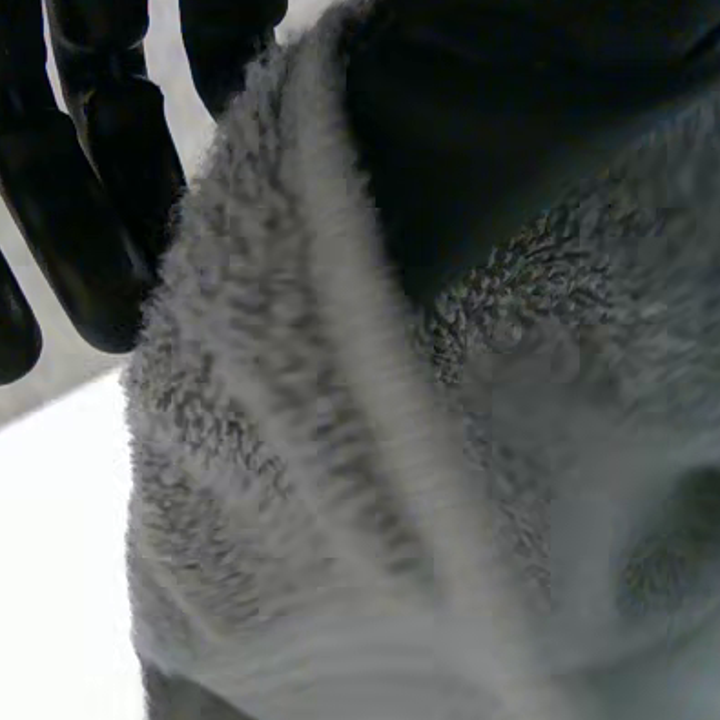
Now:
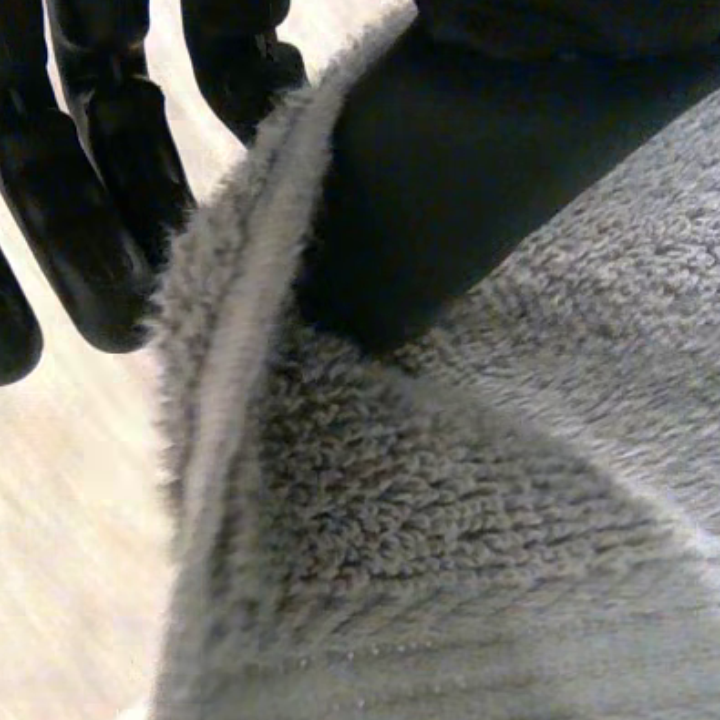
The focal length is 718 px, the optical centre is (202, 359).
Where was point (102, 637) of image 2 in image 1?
out of view
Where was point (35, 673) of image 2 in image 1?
out of view
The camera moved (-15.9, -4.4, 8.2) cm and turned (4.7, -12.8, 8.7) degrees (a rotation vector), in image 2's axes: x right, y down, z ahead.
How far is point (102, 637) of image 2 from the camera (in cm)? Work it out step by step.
In image 1: out of view, so can't triangulate
Depth by eye ≈ 56.7 cm
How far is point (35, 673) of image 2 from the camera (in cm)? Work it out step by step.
In image 1: out of view, so can't triangulate
Depth by eye ≈ 54.9 cm
